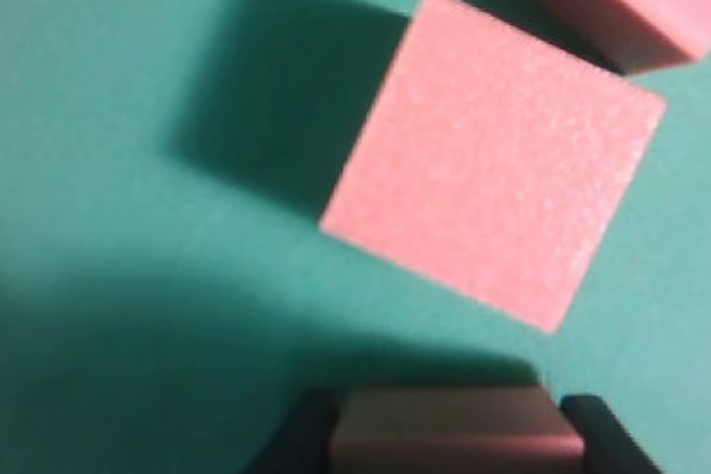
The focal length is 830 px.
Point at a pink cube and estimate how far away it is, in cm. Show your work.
Location: (497, 152)
Endpoints: (434, 280), (547, 45)
Size in the image = √((547 − 434)² + (280 − 45)²) = 261 px
Actual size ≈ 2.9 cm
Depth = focal length × actual size ÷ size in the image = 830 × 2.9 ÷ 261 = 9.2 cm
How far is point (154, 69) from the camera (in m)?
0.12
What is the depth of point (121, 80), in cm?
12.1
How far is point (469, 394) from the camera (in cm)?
12.1
